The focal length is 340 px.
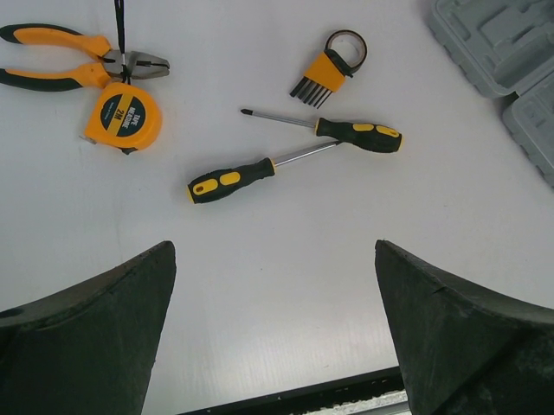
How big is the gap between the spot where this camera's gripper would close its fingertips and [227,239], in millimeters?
178

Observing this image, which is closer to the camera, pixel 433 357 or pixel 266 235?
pixel 433 357

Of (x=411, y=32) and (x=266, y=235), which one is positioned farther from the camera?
(x=411, y=32)

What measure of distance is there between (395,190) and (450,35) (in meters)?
0.173

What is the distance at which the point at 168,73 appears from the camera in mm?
323

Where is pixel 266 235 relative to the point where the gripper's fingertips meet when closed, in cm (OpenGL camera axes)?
(-1.1, -0.8, -17.3)

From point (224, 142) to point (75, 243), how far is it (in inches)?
6.65

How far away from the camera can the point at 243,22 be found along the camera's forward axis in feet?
1.112

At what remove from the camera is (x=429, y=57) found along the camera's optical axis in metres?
0.346

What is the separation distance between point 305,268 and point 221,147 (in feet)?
0.468

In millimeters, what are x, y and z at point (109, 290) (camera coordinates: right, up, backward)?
(-47, -23, -92)

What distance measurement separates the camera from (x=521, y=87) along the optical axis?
13.23 inches

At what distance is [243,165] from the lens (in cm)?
32.7

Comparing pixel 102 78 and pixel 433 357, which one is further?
pixel 102 78

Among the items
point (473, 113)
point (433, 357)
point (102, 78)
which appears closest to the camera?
point (433, 357)

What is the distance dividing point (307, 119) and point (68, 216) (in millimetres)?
246

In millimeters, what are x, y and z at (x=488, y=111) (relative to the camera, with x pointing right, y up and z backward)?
(215, 100, -342)

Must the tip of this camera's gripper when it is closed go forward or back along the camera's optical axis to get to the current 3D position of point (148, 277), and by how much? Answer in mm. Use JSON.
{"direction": "back", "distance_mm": 31}

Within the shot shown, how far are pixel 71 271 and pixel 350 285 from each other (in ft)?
0.859

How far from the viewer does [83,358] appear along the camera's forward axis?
7.9 cm

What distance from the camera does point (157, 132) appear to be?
31.9cm

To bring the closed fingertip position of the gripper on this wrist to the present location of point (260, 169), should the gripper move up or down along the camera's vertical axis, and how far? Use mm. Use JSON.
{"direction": "up", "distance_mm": 55}

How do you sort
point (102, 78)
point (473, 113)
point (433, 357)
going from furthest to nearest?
point (473, 113)
point (102, 78)
point (433, 357)

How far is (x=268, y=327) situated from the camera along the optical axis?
0.316 m

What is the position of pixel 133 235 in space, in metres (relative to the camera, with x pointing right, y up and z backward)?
(-0.137, -0.026, -0.316)

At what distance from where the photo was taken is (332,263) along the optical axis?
32.4 cm

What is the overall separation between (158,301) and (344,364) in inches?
9.65
